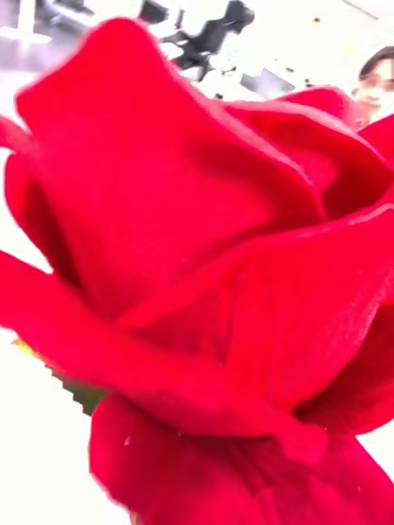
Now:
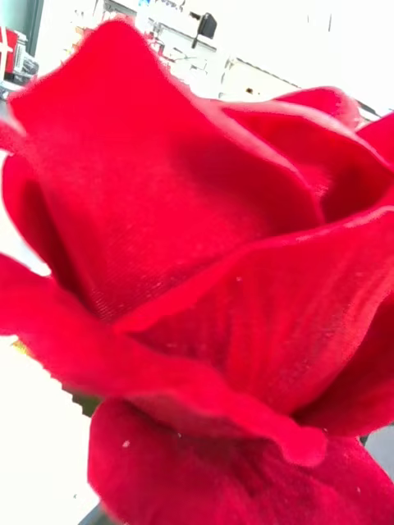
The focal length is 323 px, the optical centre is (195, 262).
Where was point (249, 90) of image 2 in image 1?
[316, 20]
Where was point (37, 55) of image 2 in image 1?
out of view
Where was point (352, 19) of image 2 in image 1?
out of view
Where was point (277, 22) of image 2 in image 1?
out of view
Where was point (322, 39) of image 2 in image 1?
out of view
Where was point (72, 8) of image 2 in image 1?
out of view
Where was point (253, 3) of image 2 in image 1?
out of view
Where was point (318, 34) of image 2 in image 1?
out of view
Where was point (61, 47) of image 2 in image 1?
out of view
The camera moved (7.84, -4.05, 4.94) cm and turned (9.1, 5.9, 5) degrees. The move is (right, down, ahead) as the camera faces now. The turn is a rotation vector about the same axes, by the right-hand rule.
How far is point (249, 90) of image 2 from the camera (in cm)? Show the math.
In image 1: (316, 20)
Lens distortion: too large to triangulate
Estimated depth ~ 499.6 cm
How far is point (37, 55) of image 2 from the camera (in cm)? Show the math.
In image 1: out of view, so can't triangulate
Estimated depth ~ 584.5 cm
